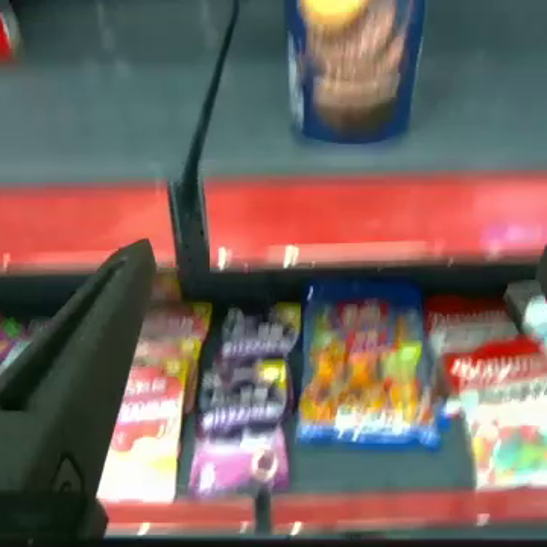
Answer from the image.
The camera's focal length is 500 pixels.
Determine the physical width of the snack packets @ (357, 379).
Approximately 15.7 cm.
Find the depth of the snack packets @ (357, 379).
Estimated at 58.5 cm.
